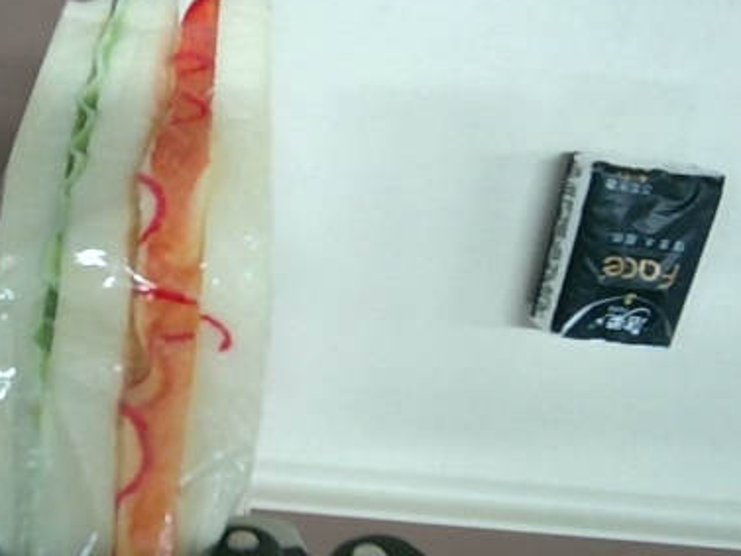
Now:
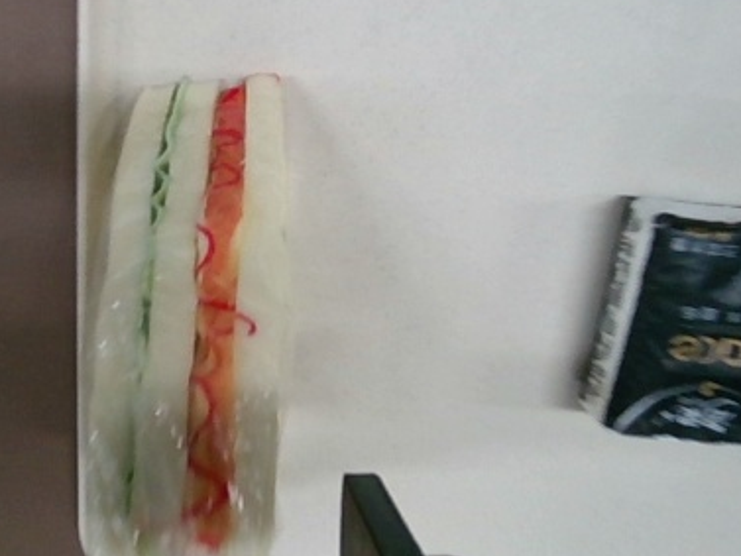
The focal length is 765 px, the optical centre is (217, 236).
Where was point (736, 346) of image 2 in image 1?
[650, 265]
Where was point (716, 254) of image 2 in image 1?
[637, 192]
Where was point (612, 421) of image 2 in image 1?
[556, 327]
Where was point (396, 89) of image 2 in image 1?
[396, 59]
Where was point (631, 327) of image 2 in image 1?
[573, 251]
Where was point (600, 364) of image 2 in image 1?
[548, 284]
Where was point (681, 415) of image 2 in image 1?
[609, 320]
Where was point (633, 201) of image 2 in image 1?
[575, 155]
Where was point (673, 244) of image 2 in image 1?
[605, 184]
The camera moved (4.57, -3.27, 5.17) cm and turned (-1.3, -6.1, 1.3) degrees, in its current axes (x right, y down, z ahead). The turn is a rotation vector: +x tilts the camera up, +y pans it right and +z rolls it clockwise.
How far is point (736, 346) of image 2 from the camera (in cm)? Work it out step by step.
In image 1: (650, 265)
Lens distortion: small
Without the rotation = (650, 265) rotated by (1.3, 6.1, -1.3) degrees = (765, 238)
Parallax in y = 238 - 346 = -108 px
Pixels from centre = 238 - 236 = 2 px
Depth = (focal length × move down - pixels from centre × move ahead) / parallax = (765 × (-3.27) - 2 × 5.17) / (-108) = (-2501.55 - 10.34) / (-108) = -2511.89 / (-108) = 23.3 cm
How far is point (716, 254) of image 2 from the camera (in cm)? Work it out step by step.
In image 1: (637, 192)
Lens distortion: small
Without the rotation = (637, 192) rotated by (1.3, 6.1, -1.3) degrees = (749, 160)
Parallax in y = 160 - 254 = -94 px
Pixels from centre = 160 - 236 = -76 px
Depth = (focal length × move down - pixels from centre × move ahead) / parallax = (765 × (-3.27) - (-76) × 5.17) / (-94) = (-2501.55 - (-392.92)) / (-94) = -2108.63 / (-94) = 22.4 cm
